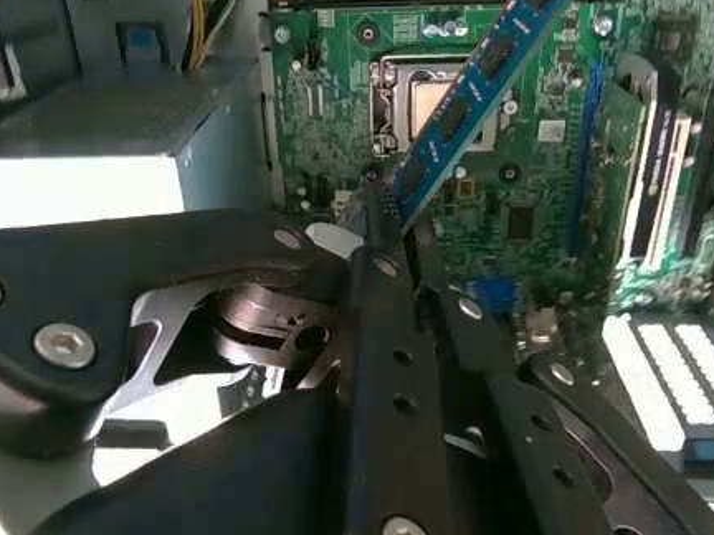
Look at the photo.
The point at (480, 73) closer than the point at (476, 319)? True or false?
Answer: False
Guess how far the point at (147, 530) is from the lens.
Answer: 6.3 centimeters
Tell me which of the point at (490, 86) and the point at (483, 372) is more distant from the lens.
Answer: The point at (490, 86)
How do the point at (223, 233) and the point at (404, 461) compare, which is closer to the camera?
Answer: The point at (404, 461)
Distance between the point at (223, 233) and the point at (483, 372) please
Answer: 4.9 centimeters
